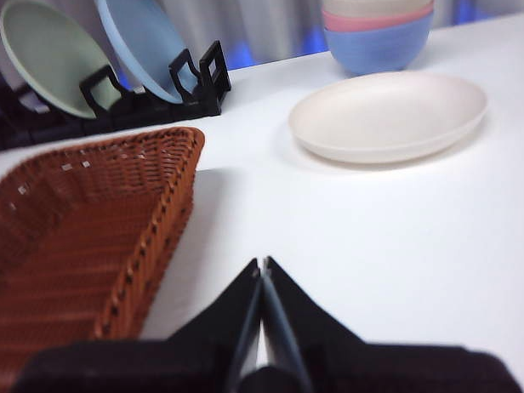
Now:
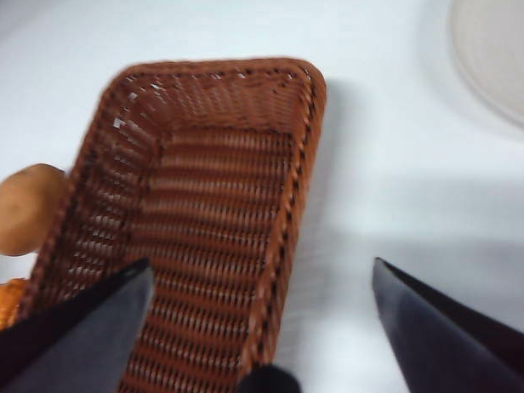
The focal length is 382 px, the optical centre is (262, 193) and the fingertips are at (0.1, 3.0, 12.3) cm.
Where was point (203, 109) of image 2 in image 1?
[104, 181]
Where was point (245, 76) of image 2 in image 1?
[143, 143]
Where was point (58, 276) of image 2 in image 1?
out of view
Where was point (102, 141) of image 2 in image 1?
[3, 199]
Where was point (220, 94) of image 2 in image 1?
[121, 164]
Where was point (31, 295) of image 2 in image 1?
out of view
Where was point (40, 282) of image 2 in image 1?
out of view
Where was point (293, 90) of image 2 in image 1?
[180, 147]
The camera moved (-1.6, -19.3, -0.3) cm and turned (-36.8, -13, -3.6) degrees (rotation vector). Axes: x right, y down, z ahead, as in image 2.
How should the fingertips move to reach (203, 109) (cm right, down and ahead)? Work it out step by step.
Same point in image 1: (104, 181)
Lens distortion: small
With the camera's turn undone = (104, 181) rotated by (36.8, 13, 3.6) degrees = (183, -110)
Shift in y = -110 - 109 = -219 px
Pixels from centre = -110 - 193 = -303 px
Depth = (focal length * move down - pixels from centre * move ahead) / shift = (382 * (-19.3) - (-303) * (-0.3)) / (-219) = (-7372.6 - 90.9) / (-219) = -7463.5 / (-219) = 34.1 cm
Right of the camera = (x - centre x) * depth / focal length = (203 - 262) * 34.1 / 382 = -5.3 cm
Down from the camera = (y - centre y) * depth / focal length = (109 - 193) * 34.1 / 382 = -7.5 cm
Offset = (right, down, depth) - fingertips = (-5.3, -7.5, 34.1) - (0.1, 3.0, 12.3) = (-5.4, -10.5, 21.8) cm
Between the fingers? no
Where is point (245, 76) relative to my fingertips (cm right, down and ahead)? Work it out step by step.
Same point in image 1: (143, 143)
Lens distortion: small
With the camera's turn undone = (143, 143) rotated by (36.8, 13, 3.6) degrees = (224, -176)
Shift in y = -176 - 76 = -252 px
Pixels from centre = -176 - 193 = -369 px
Depth = (focal length * move down - pixels from centre * move ahead) / shift = (382 * (-19.3) - (-369) * (-0.3)) / (-252) = (-7372.6 - 110.7) / (-252) = -7483.3 / (-252) = 29.7 cm
Right of the camera = (x - centre x) * depth / focal length = (245 - 262) * 29.7 / 382 = -1.3 cm
Down from the camera = (y - centre y) * depth / focal length = (76 - 193) * 29.7 / 382 = -9.1 cm
Offset = (right, down, depth) - fingertips = (-1.3, -9.1, 29.7) - (0.1, 3.0, 12.3) = (-1.4, -12.1, 17.4) cm
Between the fingers? no
